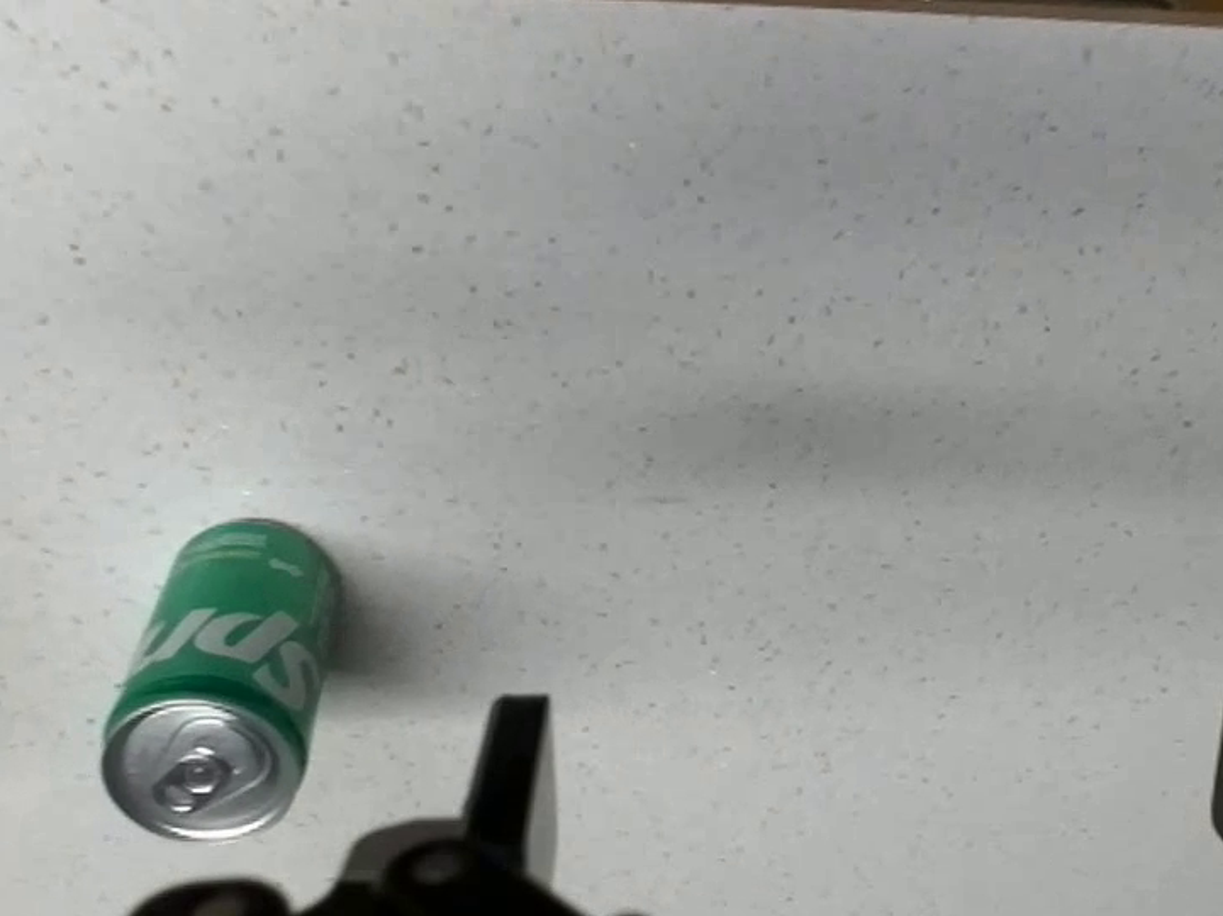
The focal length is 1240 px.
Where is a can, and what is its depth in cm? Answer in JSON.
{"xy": [216, 706], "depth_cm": 34.5}
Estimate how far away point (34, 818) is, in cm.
48.7
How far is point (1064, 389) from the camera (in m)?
0.432
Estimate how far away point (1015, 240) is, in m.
0.402
